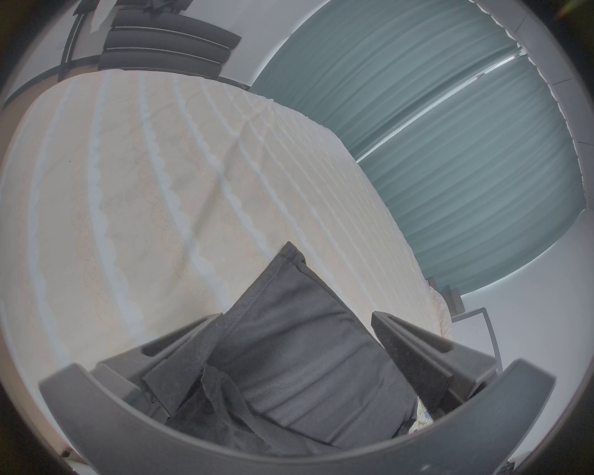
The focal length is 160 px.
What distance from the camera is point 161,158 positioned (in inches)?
5.86

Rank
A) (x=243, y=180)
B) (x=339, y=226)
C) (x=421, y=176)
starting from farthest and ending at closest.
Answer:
1. (x=421, y=176)
2. (x=339, y=226)
3. (x=243, y=180)

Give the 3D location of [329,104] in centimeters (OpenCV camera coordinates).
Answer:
(31.0, -124.2, 121.7)

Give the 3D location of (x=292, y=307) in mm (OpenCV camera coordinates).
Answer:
(-4, 82, 180)

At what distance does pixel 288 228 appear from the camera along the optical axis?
24.7 cm

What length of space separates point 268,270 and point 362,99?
64.07 inches

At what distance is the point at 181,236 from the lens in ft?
0.45

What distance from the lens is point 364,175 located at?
103.0 cm

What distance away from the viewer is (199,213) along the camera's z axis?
0.521 feet

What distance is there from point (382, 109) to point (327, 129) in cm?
59.8

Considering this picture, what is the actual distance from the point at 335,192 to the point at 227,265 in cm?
38.6

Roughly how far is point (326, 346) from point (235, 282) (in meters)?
0.14

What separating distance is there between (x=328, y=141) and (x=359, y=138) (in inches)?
27.62

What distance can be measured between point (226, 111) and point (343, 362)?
1.694 feet

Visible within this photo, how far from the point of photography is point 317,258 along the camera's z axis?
26.1 cm

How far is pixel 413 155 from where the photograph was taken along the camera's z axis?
1.05m

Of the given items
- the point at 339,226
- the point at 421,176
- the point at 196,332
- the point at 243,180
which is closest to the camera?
the point at 196,332

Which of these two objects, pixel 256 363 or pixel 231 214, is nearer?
pixel 256 363

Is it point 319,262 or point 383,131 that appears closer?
point 319,262

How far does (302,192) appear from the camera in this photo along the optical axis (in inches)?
12.80

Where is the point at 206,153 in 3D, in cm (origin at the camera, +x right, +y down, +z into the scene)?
(-13.1, -12.3, 20.1)

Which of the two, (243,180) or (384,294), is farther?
(384,294)

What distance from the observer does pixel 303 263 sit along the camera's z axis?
8.55 inches
